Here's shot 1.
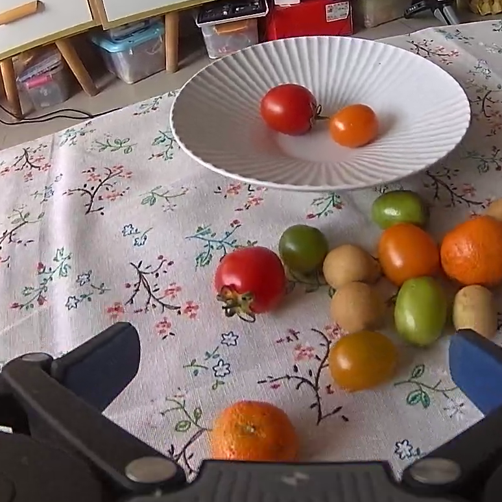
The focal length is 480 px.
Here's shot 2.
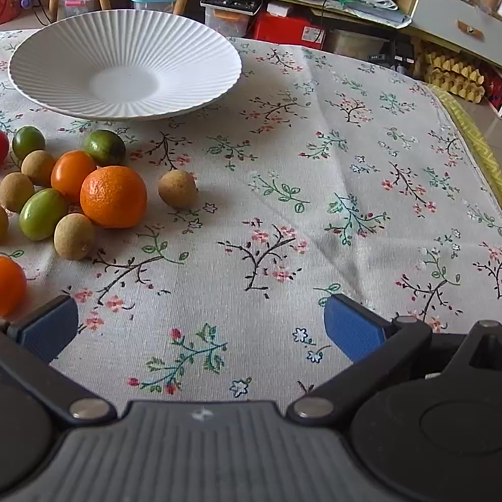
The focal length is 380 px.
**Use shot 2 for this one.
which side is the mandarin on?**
Left.

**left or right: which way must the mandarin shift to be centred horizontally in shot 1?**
Left.

